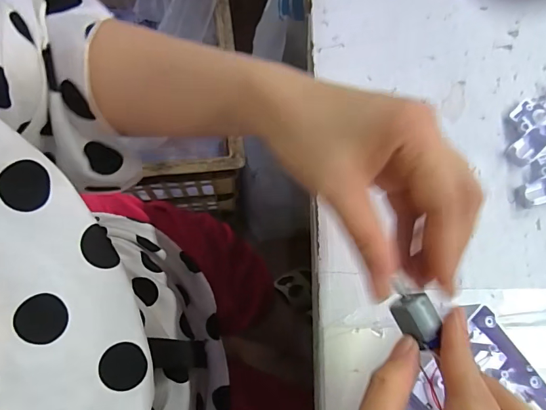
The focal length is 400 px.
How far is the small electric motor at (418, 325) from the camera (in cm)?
19.7
